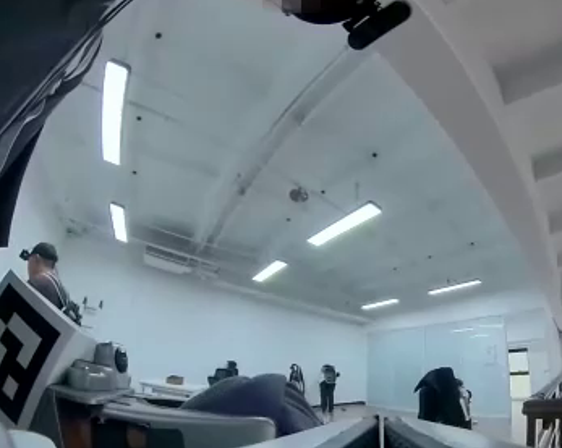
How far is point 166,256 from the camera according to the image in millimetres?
4578

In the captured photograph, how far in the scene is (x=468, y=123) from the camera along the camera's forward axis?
32.82 inches

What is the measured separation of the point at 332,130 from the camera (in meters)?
2.666

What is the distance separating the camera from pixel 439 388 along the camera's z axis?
1410mm

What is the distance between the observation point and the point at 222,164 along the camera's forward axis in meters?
3.256

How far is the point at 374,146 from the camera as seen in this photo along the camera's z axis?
2696 millimetres

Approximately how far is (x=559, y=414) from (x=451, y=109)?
1.308m

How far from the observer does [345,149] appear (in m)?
2.837

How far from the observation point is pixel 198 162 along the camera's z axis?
129.77 inches

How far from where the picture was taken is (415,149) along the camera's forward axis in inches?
100.48

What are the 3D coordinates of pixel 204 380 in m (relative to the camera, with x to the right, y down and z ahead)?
(-1.665, 2.811, 4.253)

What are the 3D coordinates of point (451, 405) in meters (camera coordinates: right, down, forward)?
(1.348, 1.524, 1.316)

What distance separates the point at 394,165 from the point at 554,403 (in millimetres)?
2888

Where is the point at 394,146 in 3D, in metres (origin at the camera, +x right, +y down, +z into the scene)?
(1.202, -0.945, 2.617)
